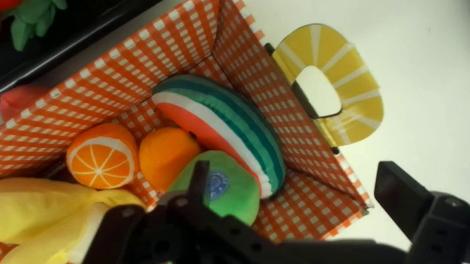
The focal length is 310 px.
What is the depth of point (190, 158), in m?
0.23
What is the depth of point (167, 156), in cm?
23.1
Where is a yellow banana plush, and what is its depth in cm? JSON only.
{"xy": [34, 209], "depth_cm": 21.3}
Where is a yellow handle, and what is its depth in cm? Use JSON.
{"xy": [356, 90], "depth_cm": 18.4}
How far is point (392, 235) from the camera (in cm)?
32.9
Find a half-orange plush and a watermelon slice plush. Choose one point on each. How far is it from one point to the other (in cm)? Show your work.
Half-orange plush: pixel (102, 158), depth ~ 23.4 cm
Watermelon slice plush: pixel (231, 127), depth ~ 21.8 cm
Offset in the image plane ~ 10.0 cm
Depth offset = 23.4 - 21.8 = 1.6 cm
Total distance = sqrt(offset in the image plane**2 + depth offset**2) = sqrt(10.0**2 + 1.6**2) = 10.1 cm
